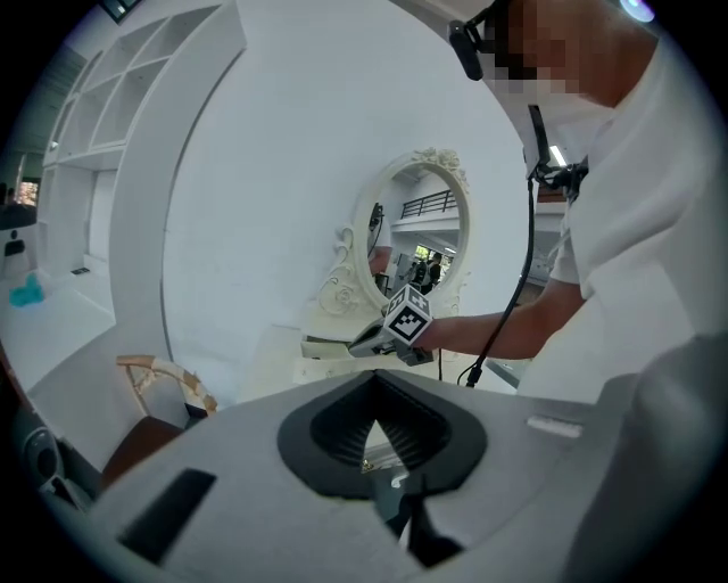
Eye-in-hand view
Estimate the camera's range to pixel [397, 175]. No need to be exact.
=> Approximately 59 centimetres
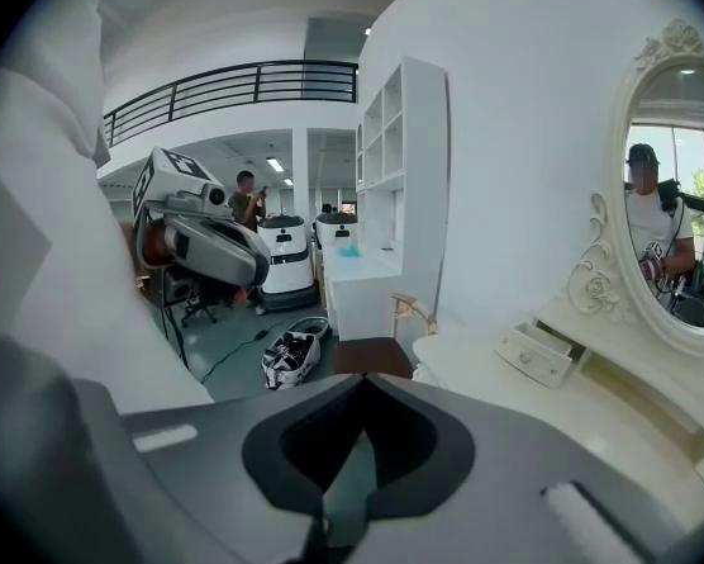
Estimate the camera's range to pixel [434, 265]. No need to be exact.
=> Approximately 105 centimetres
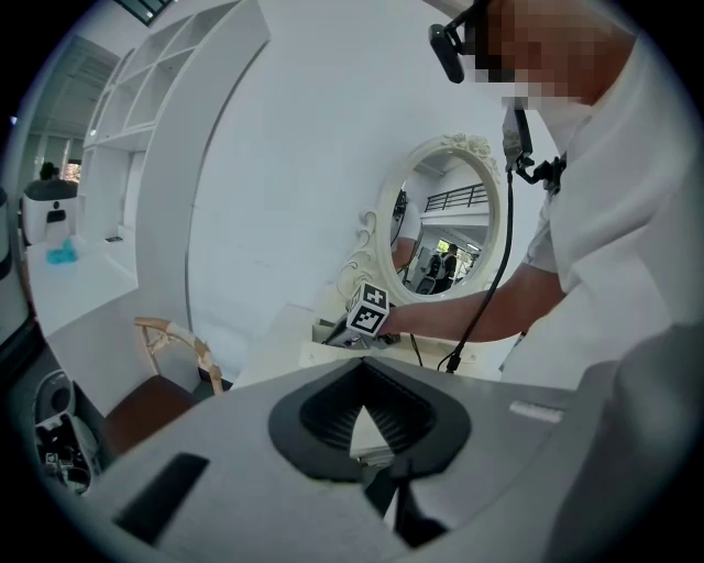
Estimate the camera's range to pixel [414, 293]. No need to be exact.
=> Approximately 64 centimetres
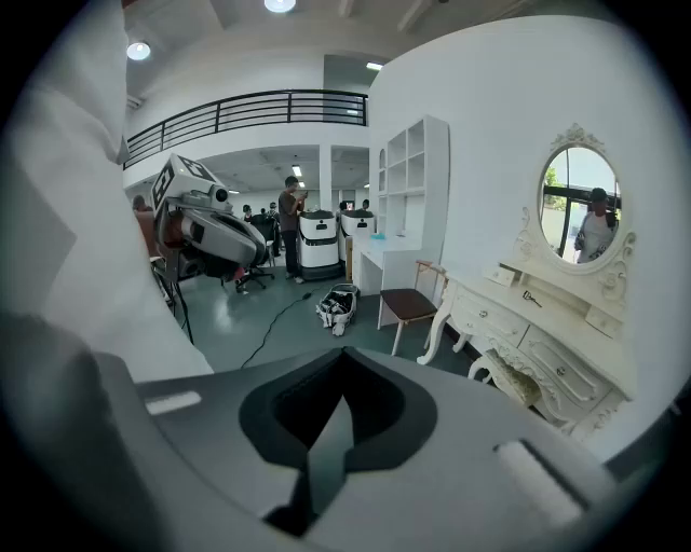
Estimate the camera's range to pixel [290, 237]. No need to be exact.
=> Approximately 246 centimetres
